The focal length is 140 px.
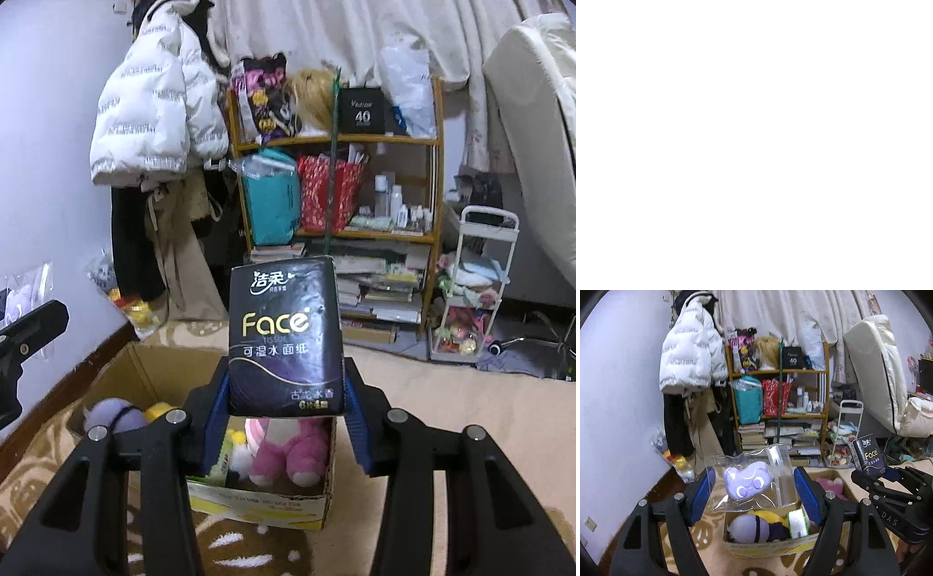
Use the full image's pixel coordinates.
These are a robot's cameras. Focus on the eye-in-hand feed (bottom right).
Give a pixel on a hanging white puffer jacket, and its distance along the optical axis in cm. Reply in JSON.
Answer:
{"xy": [690, 362], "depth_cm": 54.4}

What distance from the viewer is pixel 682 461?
2.969ft

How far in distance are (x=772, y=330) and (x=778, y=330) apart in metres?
0.052

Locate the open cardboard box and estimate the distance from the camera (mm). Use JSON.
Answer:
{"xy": [767, 547], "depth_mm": 153}

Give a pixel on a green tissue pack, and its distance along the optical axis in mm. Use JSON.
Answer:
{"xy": [798, 524], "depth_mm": 172}

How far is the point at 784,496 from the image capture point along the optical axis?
0.354 ft

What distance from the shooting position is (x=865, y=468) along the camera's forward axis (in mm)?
125

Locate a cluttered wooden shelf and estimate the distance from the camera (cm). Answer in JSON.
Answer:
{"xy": [778, 404], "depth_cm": 85.6}

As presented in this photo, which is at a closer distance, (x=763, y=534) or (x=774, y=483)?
(x=774, y=483)

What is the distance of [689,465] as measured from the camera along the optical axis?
947mm

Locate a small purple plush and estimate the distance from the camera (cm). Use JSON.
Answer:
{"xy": [746, 482], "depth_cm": 10.5}

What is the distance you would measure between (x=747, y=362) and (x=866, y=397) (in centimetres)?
91.7

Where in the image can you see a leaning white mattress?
[875,366]

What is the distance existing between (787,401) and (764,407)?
0.169 m

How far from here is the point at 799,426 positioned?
103.7 centimetres

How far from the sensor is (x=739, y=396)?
0.862m

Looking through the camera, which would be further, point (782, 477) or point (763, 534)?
point (763, 534)

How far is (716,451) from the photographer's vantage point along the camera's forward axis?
40.32 inches

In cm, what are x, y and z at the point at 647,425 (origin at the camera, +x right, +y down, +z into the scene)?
(-79.5, -6.1, 78.2)

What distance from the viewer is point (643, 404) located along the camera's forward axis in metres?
0.734

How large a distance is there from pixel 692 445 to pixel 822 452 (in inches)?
41.41

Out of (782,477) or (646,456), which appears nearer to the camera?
(782,477)

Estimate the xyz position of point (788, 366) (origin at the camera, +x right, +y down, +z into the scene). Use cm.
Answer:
(22.6, -44.4, 80.8)
